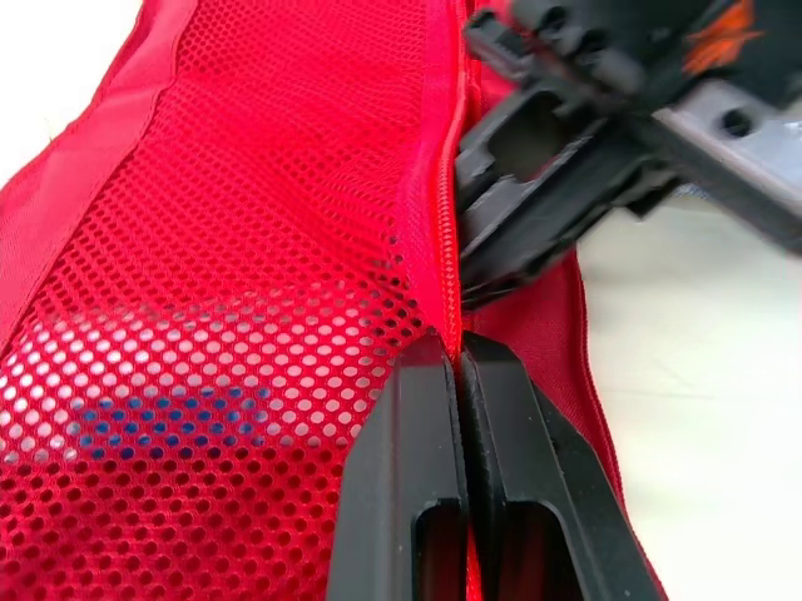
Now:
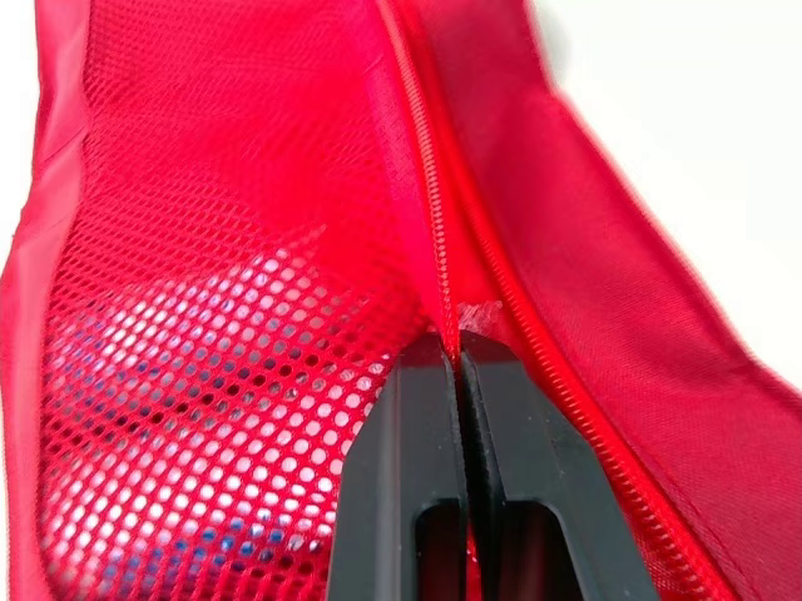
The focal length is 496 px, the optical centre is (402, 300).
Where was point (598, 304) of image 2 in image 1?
hidden
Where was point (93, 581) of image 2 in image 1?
out of view
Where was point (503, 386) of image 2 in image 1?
on the gripper
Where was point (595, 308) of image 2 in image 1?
hidden
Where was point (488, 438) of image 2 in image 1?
on the gripper
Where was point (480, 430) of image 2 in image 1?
on the gripper
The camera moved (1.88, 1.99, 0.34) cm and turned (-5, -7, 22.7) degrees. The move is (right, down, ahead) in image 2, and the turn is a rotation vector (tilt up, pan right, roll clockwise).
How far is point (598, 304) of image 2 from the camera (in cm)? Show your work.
Same point in image 1: hidden, so can't triangulate
Depth ~ 10.2 cm
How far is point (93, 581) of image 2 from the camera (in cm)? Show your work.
Same point in image 1: out of view, so can't triangulate
Depth ~ 9.7 cm
